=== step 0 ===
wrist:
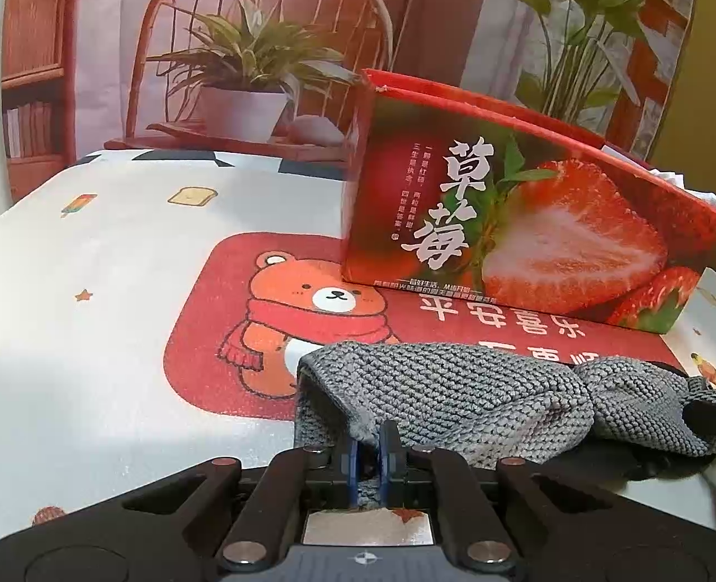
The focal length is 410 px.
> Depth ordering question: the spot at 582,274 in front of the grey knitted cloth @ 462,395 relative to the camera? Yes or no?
No.
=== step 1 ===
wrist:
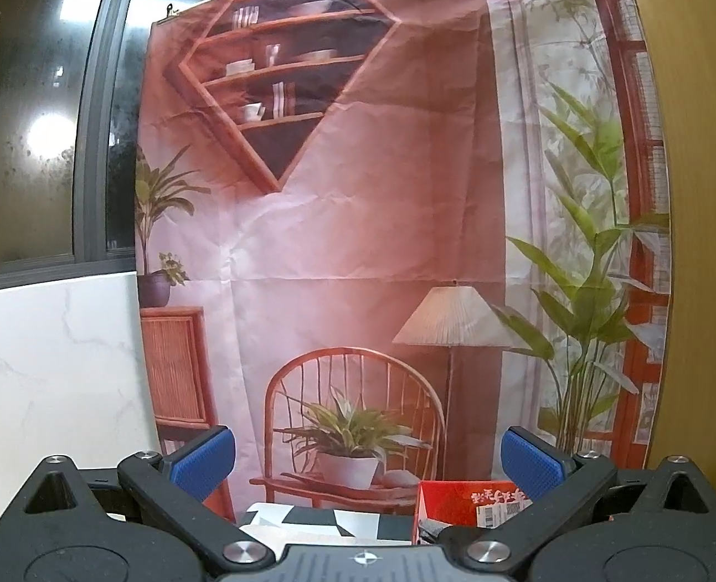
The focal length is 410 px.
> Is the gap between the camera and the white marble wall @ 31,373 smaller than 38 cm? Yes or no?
No.
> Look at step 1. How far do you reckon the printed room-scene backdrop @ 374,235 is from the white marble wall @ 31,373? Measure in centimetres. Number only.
98.6
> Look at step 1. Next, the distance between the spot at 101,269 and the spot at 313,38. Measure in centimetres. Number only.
88.6
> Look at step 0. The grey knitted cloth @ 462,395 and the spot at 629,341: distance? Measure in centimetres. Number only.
22.3
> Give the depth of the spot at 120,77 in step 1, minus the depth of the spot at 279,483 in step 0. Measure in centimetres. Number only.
106.2
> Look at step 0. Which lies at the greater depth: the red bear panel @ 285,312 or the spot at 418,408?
red bear panel @ 285,312
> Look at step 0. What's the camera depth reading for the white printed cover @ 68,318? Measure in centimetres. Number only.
19.8
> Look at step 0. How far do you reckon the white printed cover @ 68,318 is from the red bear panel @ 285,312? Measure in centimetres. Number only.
13.3
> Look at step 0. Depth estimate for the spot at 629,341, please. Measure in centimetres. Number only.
28.3
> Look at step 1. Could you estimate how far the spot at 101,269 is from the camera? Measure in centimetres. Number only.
108.7
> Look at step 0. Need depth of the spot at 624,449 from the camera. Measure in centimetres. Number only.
16.8
